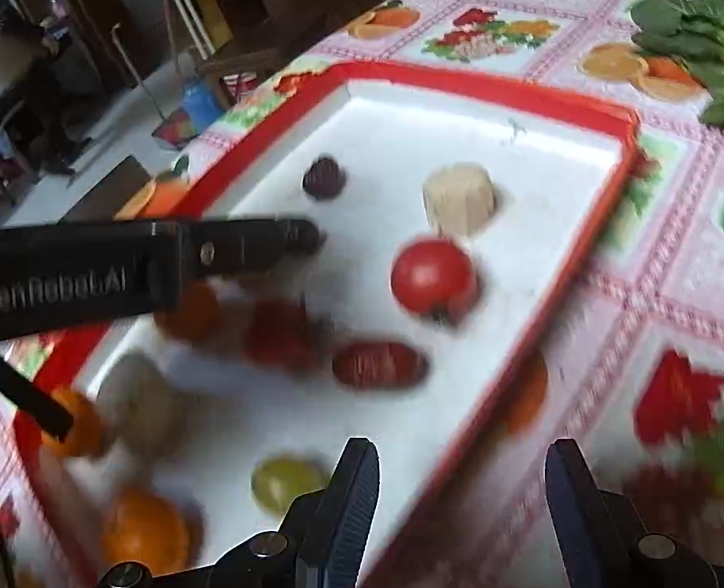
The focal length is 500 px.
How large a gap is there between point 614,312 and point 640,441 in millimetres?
52

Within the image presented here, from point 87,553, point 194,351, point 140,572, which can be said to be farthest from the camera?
point 194,351

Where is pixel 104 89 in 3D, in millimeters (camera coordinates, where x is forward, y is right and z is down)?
(3275, -2080, -1589)

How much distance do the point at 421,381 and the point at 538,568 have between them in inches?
3.12

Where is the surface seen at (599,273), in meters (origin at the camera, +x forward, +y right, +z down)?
(0.181, 0.094, -0.009)

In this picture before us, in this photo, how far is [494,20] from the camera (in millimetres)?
347

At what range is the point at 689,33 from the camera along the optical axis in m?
0.26

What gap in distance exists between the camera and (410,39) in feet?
1.17

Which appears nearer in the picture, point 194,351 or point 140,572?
point 140,572

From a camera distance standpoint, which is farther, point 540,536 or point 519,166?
point 519,166

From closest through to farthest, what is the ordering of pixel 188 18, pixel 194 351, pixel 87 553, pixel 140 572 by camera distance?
1. pixel 140 572
2. pixel 87 553
3. pixel 194 351
4. pixel 188 18

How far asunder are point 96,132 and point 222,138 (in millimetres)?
3130

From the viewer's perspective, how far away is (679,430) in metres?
0.14

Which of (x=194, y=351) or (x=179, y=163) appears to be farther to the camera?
(x=179, y=163)

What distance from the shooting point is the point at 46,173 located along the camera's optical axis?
107.76 inches

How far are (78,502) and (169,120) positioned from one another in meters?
2.29

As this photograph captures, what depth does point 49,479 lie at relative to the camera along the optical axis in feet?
0.66

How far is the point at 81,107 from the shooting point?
3253 mm

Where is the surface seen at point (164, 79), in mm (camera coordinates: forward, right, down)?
(2843, -1341, -1389)

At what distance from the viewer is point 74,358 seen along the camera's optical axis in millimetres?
237

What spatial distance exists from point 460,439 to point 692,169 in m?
0.18

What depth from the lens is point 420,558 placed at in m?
0.14

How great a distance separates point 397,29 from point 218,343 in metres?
0.30
